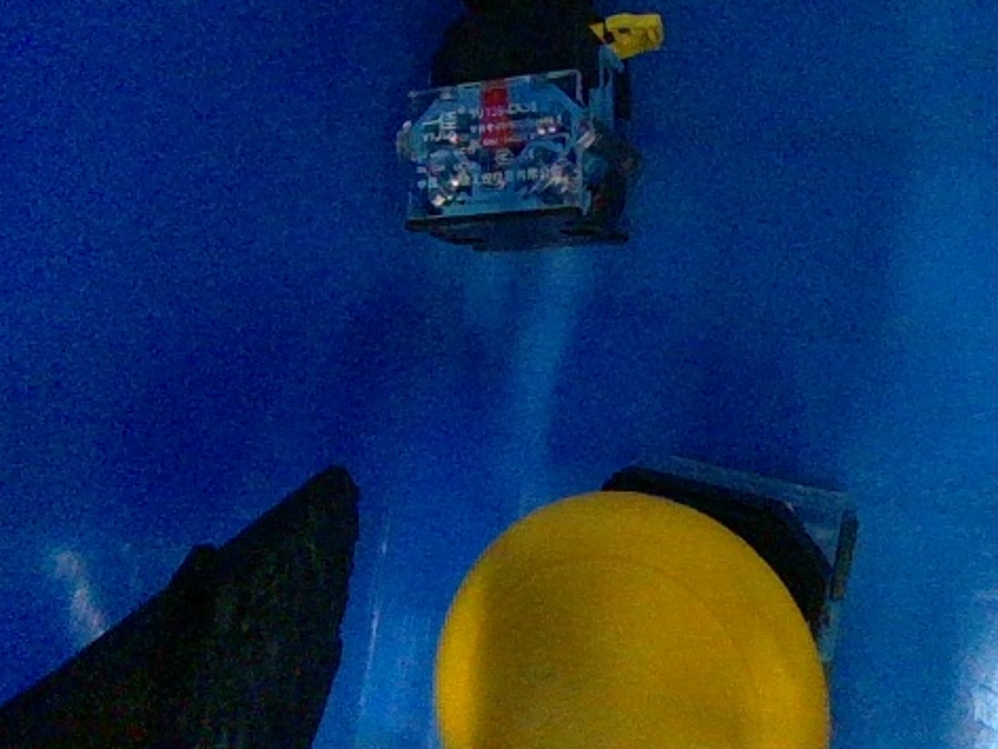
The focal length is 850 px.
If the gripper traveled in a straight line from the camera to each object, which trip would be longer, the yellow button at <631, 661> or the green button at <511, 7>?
The green button.
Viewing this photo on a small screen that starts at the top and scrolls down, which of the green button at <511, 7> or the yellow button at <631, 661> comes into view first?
The green button.
